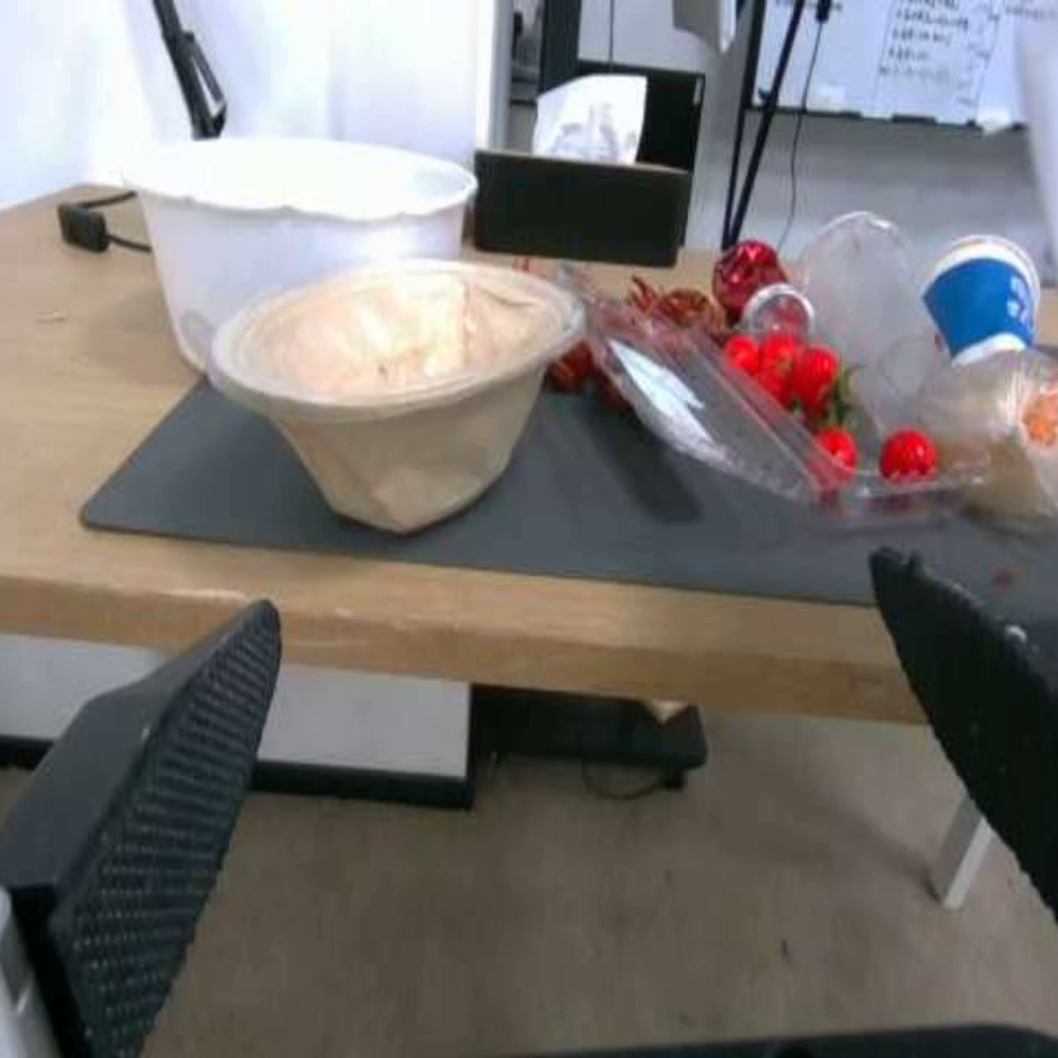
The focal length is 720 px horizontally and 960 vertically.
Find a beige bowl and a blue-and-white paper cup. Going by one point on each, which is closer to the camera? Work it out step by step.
Beige bowl: pixel (425, 428), depth: about 28.0 cm
Blue-and-white paper cup: pixel (983, 288), depth: about 46.6 cm
Compare the depths: 28.0 < 46.6
Closer to the camera: beige bowl
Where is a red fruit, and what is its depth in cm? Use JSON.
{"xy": [817, 365], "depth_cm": 40.5}
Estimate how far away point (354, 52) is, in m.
0.749
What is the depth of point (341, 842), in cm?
109.2
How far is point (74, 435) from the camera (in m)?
0.367
